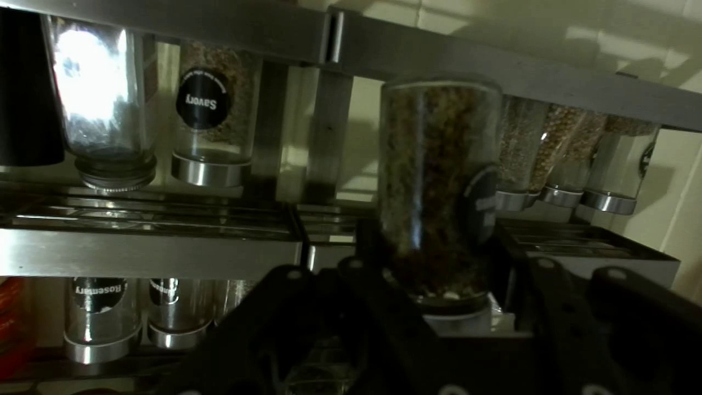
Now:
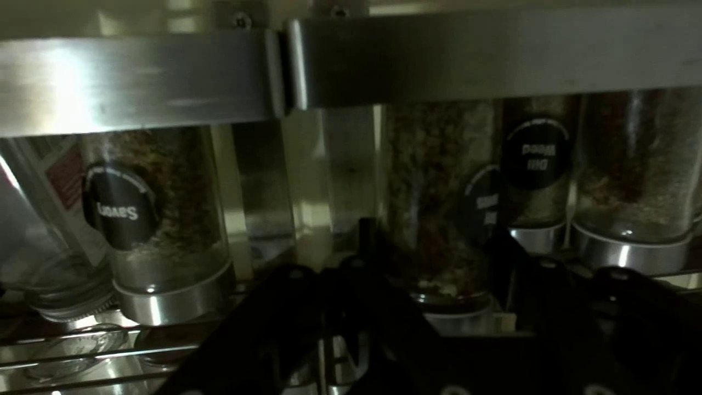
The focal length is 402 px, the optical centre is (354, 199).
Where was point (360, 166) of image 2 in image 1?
[335, 127]
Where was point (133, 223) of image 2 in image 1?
[210, 112]
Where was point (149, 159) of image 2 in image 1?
[231, 73]
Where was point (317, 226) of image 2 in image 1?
[297, 165]
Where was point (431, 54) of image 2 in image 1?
[408, 49]
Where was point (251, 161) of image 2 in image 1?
[261, 107]
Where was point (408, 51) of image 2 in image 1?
[397, 44]
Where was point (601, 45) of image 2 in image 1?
[490, 66]
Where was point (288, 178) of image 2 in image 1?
[284, 125]
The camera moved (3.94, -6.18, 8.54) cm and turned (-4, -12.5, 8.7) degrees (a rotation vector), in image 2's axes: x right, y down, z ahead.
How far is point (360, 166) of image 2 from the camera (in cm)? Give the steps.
Match in image 1: (335, 127)
Lens distortion: small
With the camera's turn undone = (335, 127) rotated by (4, 12.5, -8.7) degrees = (410, 94)
Disparity in y = 94 - 166 = -72 px
Pixels from centre = 94 - 199 = -105 px
Depth = (focal length · move down - pixels from centre · move ahead) / disparity = (402 · (-6.18) - (-105) · 8.54) / (-72) = (-2484.36 - (-896.7)) / (-72) = -1587.66 / (-72) = 22.1 cm
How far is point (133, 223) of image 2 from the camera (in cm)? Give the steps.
Match in image 1: (210, 112)
Lens distortion: small
With the camera's turn undone = (210, 112) rotated by (4, 12.5, -8.7) degrees = (289, 103)
Disparity in x = 289 - 133 = 156 px
Pixels from centre = 289 - 354 = -65 px
Depth = (focal length · move right - pixels from centre · move ahead) / disparity = (402 · 3.94 - (-65) · 8.54) / 156 = (1583.88 - (-555.1)) / 156 = 2138.98 / 156 = 13.7 cm
